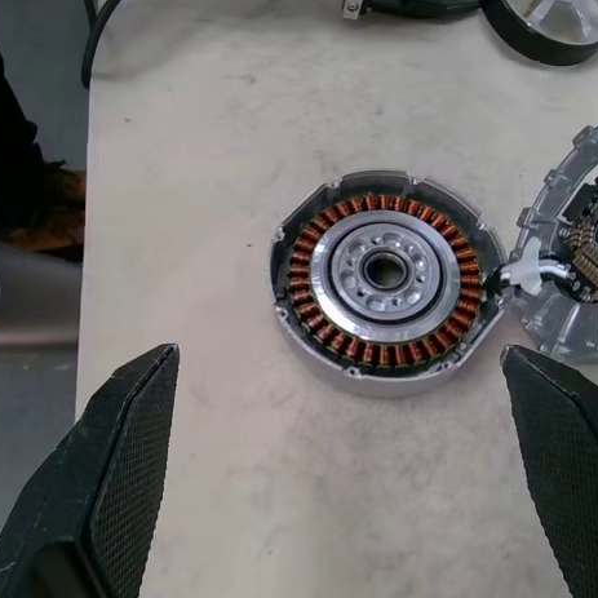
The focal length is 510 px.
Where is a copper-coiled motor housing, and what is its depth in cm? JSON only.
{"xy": [382, 261], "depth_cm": 20.4}
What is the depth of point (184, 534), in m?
0.180
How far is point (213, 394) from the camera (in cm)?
20.3
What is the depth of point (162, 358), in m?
0.099
